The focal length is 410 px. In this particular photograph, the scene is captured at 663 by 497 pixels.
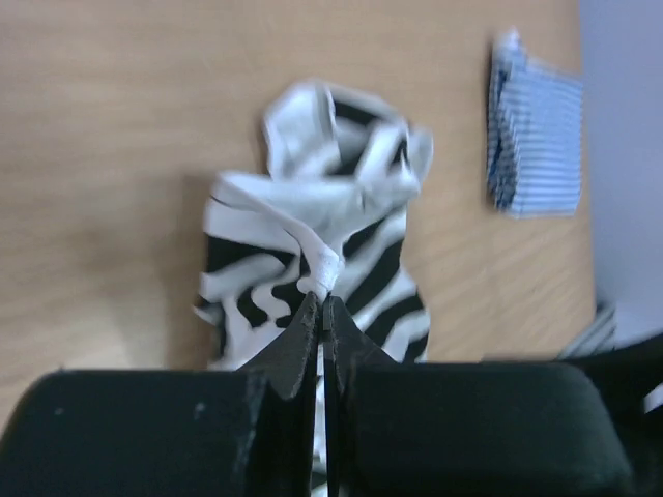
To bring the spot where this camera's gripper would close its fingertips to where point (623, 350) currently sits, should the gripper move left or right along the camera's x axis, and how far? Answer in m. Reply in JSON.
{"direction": "right", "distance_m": 0.169}

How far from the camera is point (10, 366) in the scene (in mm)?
201

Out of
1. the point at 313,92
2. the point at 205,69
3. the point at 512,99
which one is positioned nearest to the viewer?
the point at 205,69

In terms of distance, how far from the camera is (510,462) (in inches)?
1.15

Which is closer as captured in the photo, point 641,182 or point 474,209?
point 474,209

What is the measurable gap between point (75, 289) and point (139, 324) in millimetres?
39

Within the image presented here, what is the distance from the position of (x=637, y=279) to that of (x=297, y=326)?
700 mm

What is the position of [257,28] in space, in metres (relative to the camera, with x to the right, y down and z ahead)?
(-0.050, -0.147, 0.267)

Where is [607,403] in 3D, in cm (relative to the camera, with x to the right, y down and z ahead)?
(16.0, 8.9, 23.3)

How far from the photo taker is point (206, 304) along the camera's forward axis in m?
0.249

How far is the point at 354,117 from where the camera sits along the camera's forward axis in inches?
12.11

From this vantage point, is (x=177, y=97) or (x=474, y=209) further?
(x=474, y=209)

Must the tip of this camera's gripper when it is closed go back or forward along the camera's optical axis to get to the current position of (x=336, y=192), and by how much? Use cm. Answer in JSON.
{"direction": "forward", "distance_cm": 11.5}

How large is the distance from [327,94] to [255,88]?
5.6cm

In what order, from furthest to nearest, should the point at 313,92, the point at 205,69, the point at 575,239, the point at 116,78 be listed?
the point at 575,239 > the point at 313,92 > the point at 205,69 > the point at 116,78

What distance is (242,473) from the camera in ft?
0.095

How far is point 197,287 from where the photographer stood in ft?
0.835

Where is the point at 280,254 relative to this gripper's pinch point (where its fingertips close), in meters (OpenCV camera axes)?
(-0.029, -0.016, 0.101)

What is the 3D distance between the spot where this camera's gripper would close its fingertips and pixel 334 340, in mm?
53

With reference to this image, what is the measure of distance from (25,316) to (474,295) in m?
0.382

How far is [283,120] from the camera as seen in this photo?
0.274 m

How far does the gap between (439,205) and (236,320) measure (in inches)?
9.04

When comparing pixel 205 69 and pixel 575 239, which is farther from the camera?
pixel 575 239

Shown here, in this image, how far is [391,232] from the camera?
1.021 feet

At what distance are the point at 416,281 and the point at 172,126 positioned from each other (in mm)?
242

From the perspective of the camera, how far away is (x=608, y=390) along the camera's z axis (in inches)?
9.11

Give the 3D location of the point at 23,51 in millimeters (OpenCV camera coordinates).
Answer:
(-151, -97, 196)
